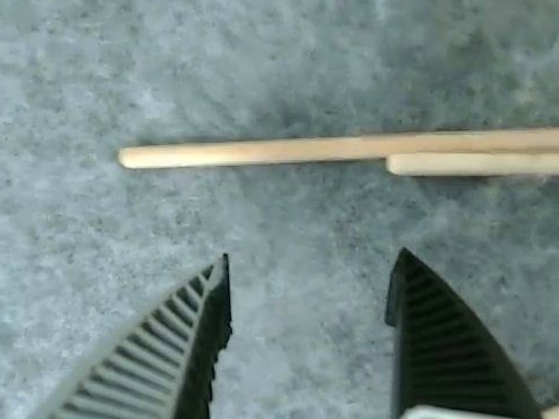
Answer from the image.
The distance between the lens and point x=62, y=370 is 16 cm.
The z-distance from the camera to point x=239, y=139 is 15 cm.
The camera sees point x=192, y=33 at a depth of 14 cm.
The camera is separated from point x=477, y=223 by 14 cm.
